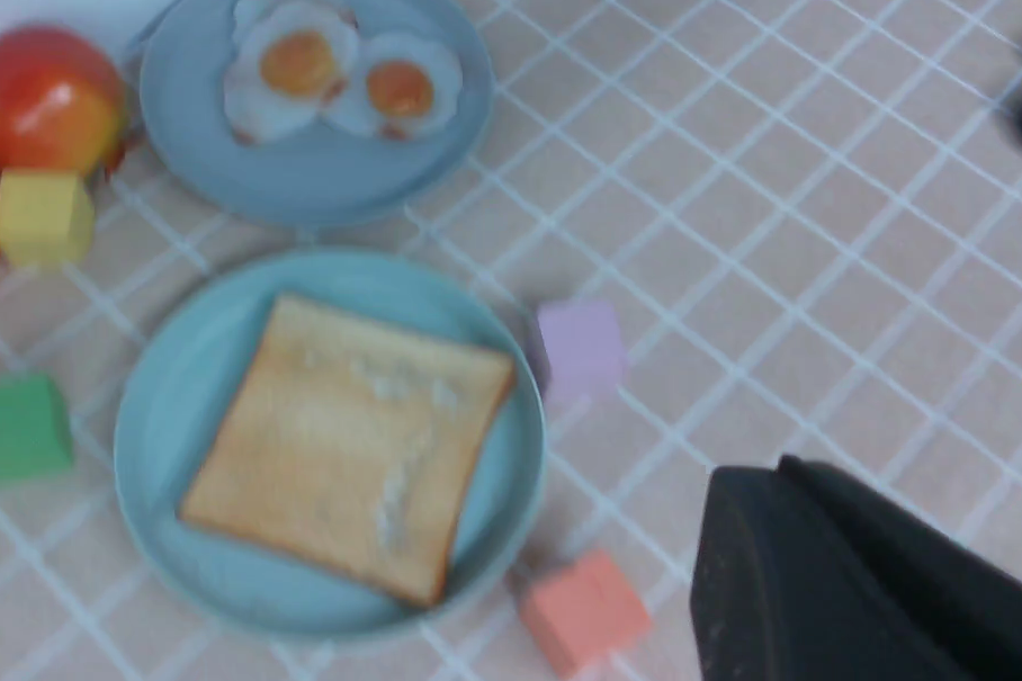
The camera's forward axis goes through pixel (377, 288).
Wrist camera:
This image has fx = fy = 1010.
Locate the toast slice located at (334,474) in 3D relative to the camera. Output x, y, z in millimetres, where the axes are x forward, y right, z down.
(430, -19, 79)
